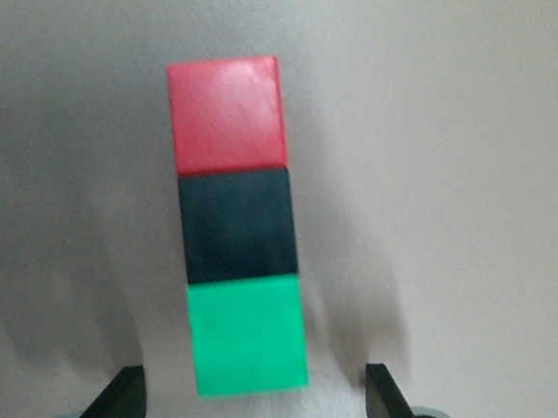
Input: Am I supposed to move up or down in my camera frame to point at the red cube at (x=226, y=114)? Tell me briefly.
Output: Up from the camera's view.
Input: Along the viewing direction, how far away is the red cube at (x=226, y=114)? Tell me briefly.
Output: The depth is 115 millimeters.
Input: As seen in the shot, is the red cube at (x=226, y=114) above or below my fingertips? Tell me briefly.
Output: In the shot, the red cube at (x=226, y=114) is above the fingertips.
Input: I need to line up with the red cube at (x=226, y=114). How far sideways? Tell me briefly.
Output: Probably 6 millimeters left.
